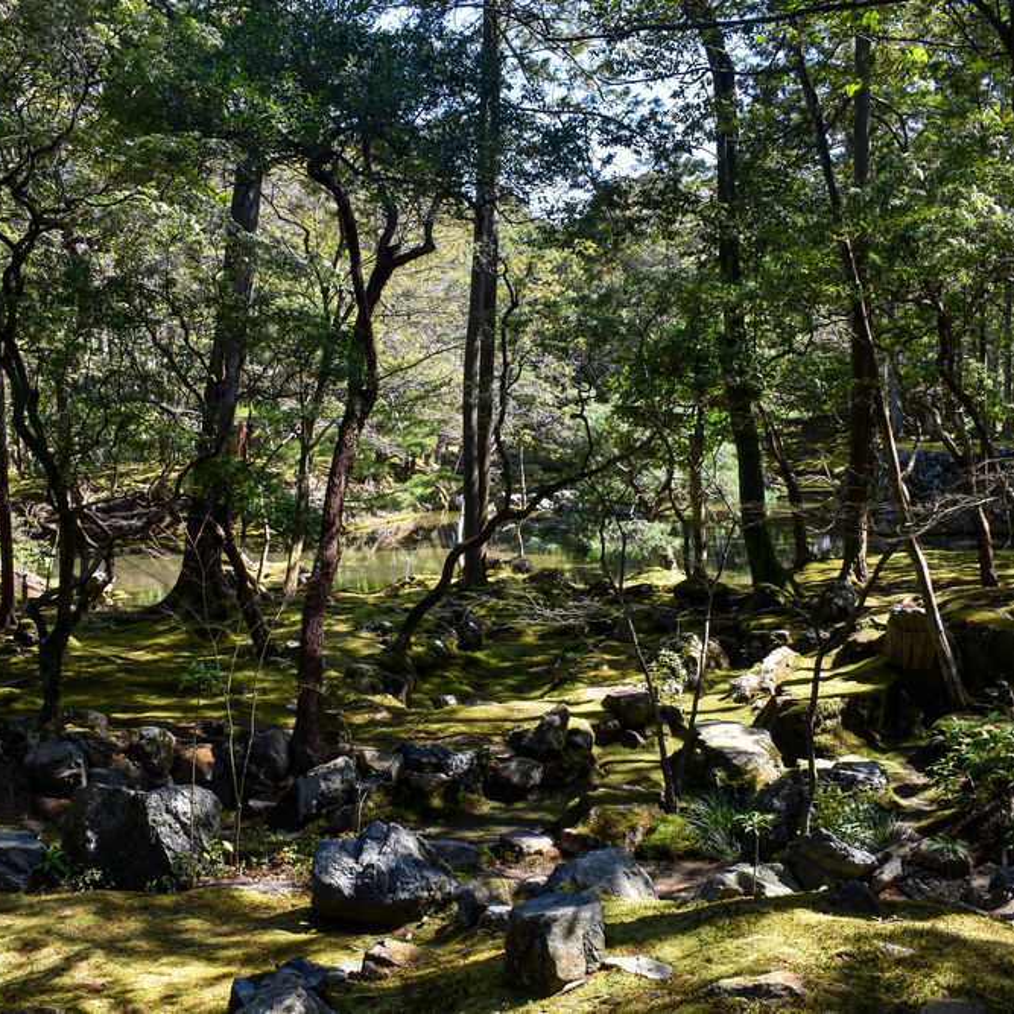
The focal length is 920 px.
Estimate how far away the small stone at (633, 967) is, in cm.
278.5
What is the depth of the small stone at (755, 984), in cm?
242.6
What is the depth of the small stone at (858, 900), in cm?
314.1
